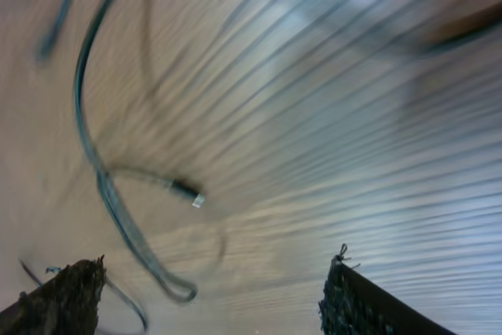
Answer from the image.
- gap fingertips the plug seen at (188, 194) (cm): 16.4
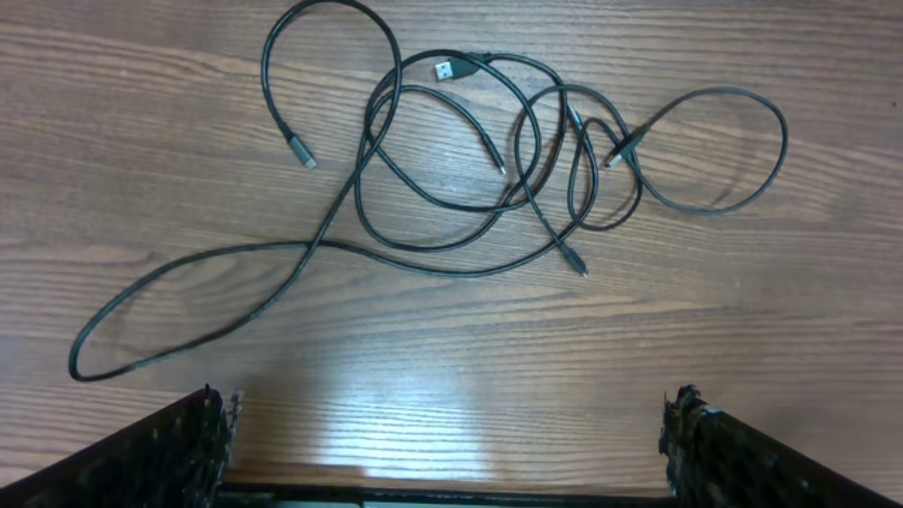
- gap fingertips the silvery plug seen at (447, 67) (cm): 32.9
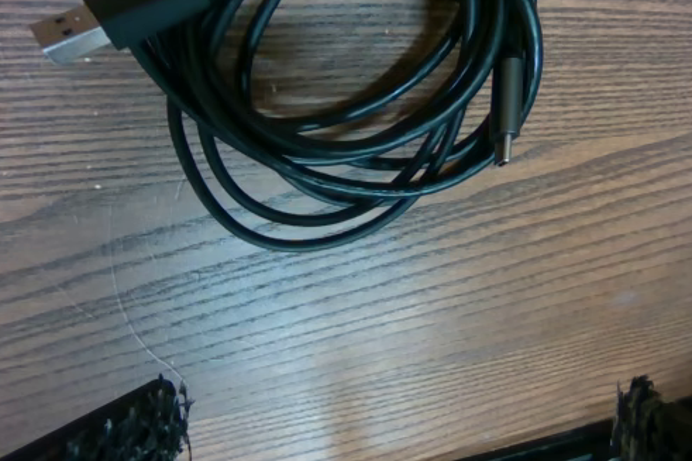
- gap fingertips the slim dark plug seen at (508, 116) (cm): 7.9
